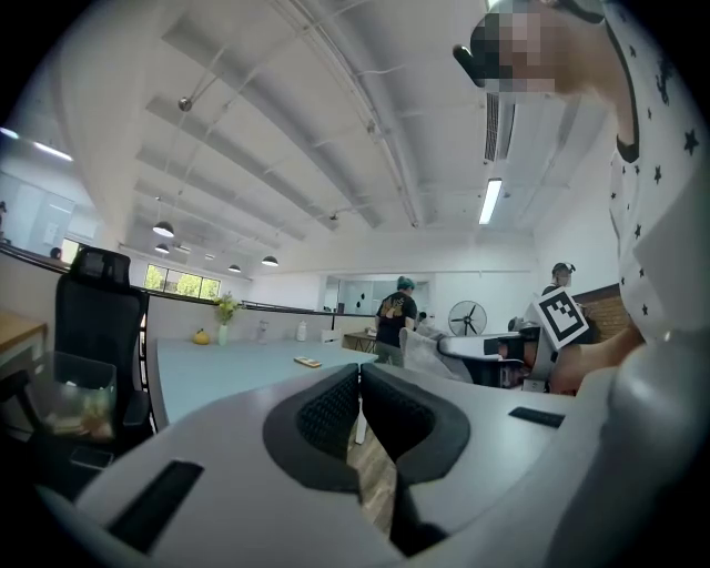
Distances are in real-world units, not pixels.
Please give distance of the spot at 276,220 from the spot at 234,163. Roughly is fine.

258 cm

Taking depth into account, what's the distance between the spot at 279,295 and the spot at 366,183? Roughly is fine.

483 cm

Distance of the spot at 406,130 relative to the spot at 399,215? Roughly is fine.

241 cm

